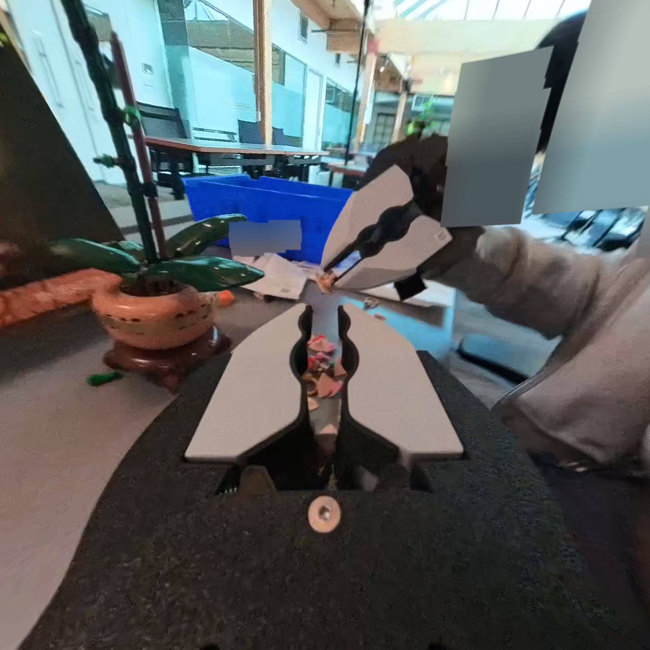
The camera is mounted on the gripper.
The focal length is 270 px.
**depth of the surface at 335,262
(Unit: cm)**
About 16 cm

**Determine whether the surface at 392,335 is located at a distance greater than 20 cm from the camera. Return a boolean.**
False

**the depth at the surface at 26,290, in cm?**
About 21 cm

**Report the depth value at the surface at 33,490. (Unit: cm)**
About 15 cm

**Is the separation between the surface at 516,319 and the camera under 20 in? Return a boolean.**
True

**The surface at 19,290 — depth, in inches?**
About 8 in

